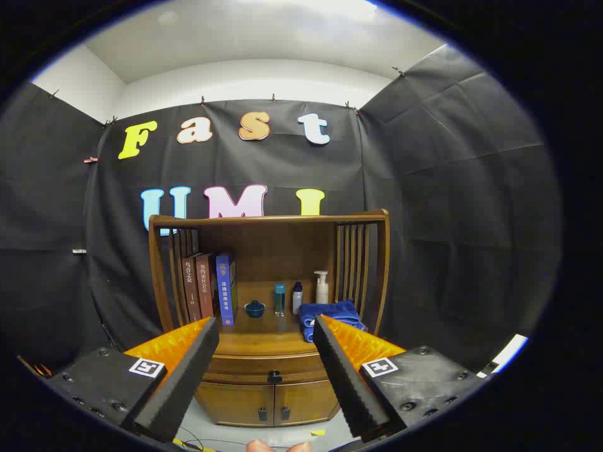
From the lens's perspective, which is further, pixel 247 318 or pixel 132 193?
pixel 132 193

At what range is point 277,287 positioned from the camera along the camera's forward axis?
65.5 centimetres

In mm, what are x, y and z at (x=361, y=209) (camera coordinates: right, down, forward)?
(363, -115, 1202)

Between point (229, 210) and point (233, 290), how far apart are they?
56.6 centimetres

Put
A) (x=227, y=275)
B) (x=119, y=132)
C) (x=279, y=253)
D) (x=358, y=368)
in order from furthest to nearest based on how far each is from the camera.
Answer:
(x=119, y=132) > (x=279, y=253) > (x=227, y=275) > (x=358, y=368)

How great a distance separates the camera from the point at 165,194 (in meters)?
0.95

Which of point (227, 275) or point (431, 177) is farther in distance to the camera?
point (431, 177)

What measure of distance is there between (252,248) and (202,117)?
3.406 feet

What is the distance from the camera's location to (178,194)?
97.4 cm

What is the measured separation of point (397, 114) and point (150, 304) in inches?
78.11

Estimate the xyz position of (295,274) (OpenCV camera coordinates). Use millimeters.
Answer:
(-19, 211, 772)

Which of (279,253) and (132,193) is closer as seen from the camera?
(279,253)

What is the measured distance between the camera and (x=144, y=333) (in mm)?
844

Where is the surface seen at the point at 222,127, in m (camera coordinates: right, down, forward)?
(-0.451, -0.706, 1.058)

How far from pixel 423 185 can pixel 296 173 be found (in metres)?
0.70

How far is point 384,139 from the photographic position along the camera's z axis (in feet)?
3.78

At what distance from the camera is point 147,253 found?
89.5 cm

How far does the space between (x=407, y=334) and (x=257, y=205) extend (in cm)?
117.1

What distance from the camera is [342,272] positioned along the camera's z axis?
76.2cm

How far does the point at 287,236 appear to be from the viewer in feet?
2.55

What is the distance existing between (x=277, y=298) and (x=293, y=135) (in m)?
1.04

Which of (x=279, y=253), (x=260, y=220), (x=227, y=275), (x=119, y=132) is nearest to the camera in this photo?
(x=260, y=220)

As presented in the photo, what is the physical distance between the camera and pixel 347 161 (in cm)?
121.4
